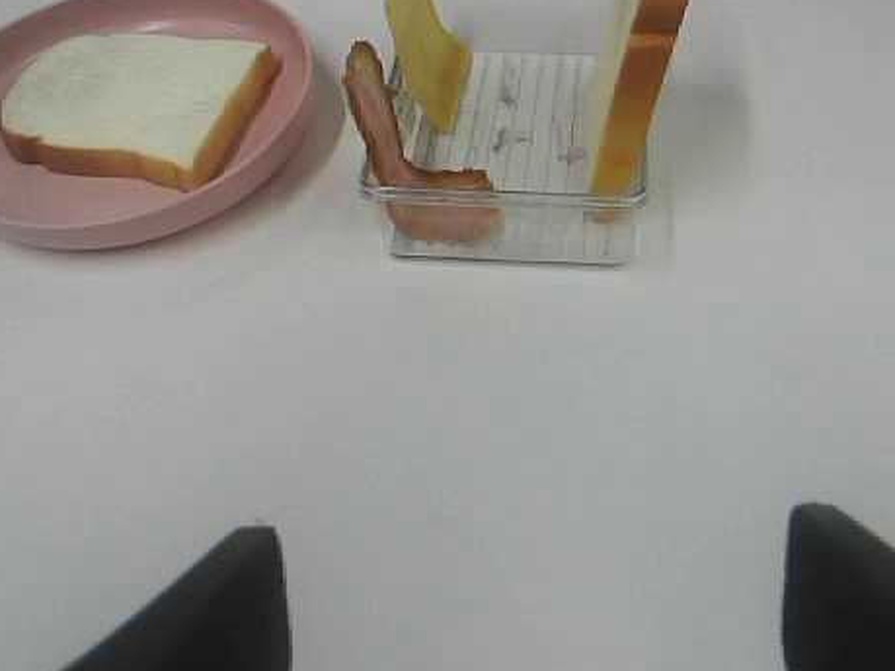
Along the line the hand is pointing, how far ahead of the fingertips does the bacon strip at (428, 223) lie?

around 13.8 inches

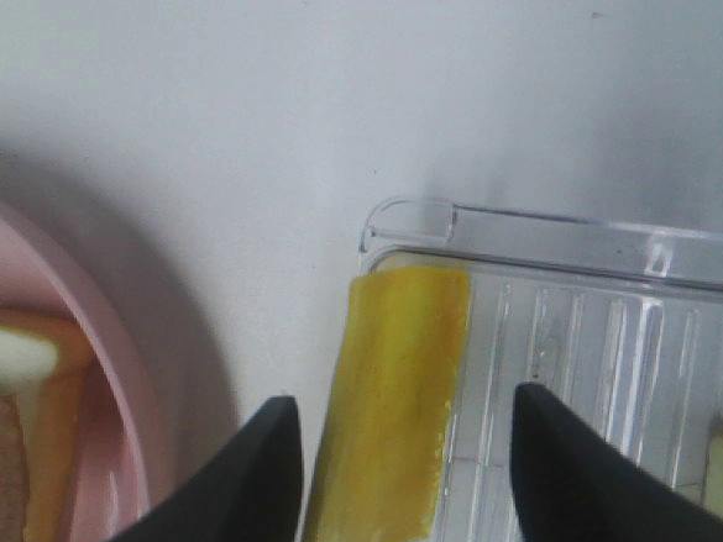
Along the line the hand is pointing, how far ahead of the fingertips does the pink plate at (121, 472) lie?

around 2.2 inches

